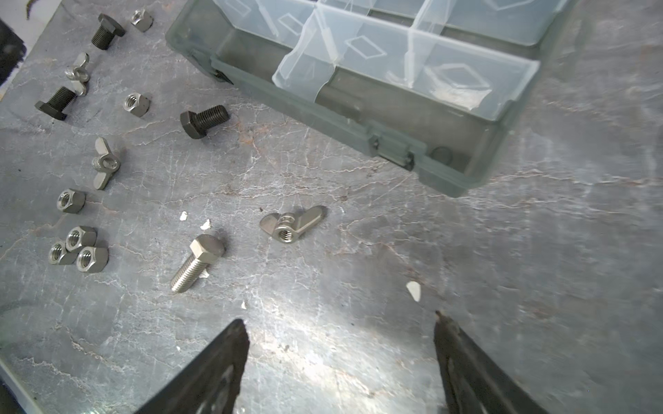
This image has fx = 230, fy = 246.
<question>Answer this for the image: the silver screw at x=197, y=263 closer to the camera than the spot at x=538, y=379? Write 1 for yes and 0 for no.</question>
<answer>0</answer>
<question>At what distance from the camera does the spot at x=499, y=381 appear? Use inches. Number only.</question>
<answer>2.5</answer>
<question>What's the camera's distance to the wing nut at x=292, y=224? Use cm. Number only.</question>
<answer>18.2</answer>
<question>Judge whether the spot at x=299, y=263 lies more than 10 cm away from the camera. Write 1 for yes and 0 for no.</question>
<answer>1</answer>
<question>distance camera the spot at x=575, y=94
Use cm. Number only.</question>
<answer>16.5</answer>
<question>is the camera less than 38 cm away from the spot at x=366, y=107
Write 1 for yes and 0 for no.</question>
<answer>1</answer>
